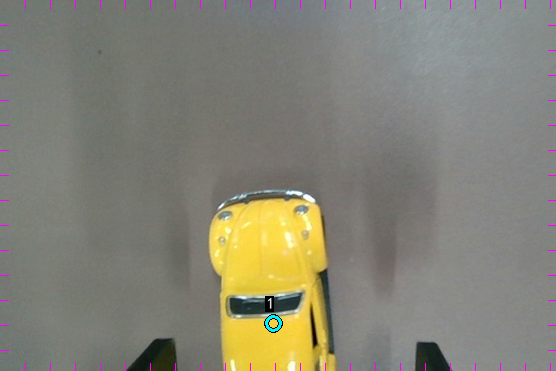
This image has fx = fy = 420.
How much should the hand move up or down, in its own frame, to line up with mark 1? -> up: 0.016 meters
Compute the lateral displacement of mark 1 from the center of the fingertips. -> left: 0.009 meters
